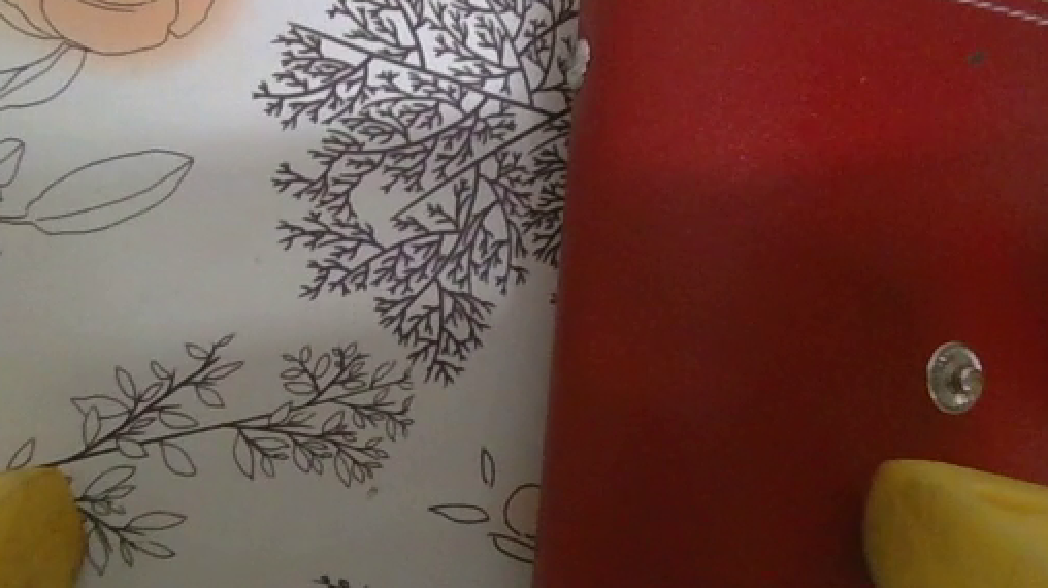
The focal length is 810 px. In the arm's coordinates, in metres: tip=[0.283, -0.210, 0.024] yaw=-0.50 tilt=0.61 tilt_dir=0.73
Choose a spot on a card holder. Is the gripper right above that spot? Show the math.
Card holder: at (826, 244)
Where the gripper would land: (450, 483)
Gap right in the image ≈ 0.041 m
Gap up in the image ≈ 0.029 m
Image right, in the arm's axes = (cos(yaw), sin(yaw)) = (cos(-0.50), sin(-0.50)) = (0.878, -0.479)
Image up, in the arm's axes = (-sin(yaw), cos(yaw)) = (0.479, 0.878)
Move = gap right × image right + gap up × image up = 0.041 × (0.878, -0.479) + 0.029 × (0.479, 0.878) = (0.050, 0.006) m
Target = tip + move = (0.283, -0.210) + (0.050, 0.006) = (0.333, -0.204) m
Length of the move = √(0.050² + 0.006²) = 0.050 m
Lined up (within 0.02 m)? 0.050 ≥ 0.02, so no
